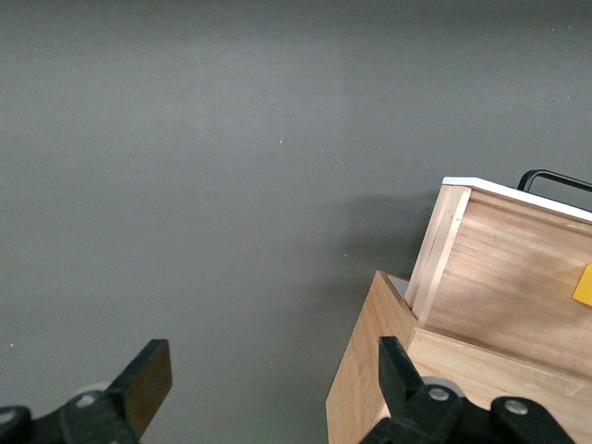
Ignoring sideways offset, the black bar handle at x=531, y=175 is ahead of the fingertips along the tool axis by 9.6 in.
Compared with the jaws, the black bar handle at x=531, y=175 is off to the right.
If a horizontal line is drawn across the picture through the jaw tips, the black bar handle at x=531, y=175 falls above it.
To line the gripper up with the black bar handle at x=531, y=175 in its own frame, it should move 10.7 in right and 3.9 in up.
